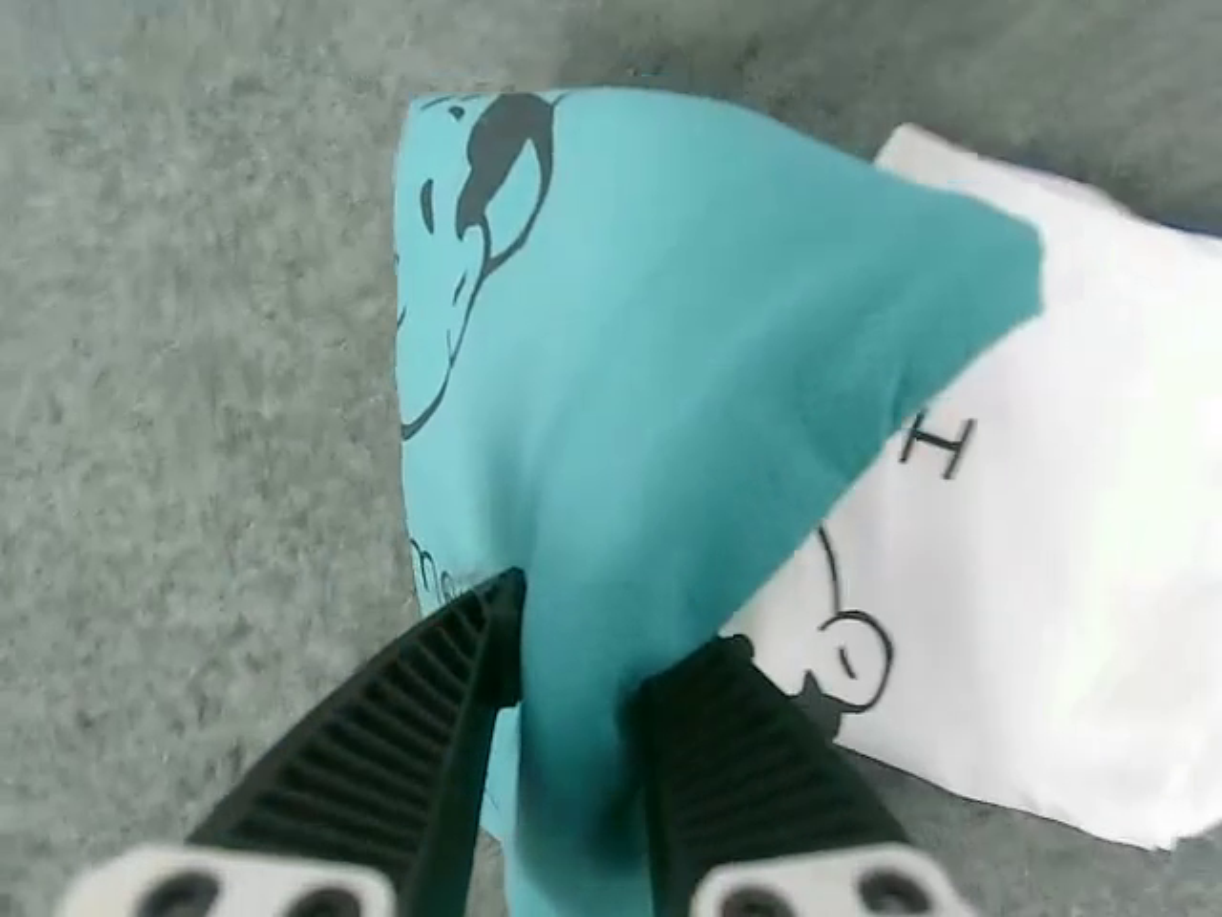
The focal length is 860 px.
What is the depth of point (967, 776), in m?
0.238
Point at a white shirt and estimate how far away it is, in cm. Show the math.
Location: (1033, 574)
Endpoints: (950, 790), (1137, 218)
Size in pixels = sqrt((1137 - 950)^2 + (790 - 218)^2) = 602 px
Physical size: about 16.6 cm
Depth = focal length * physical size / size in pixels = 860 * 16.6 / 602 = 23.7 cm
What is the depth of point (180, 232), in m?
0.294
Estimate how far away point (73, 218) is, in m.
0.296
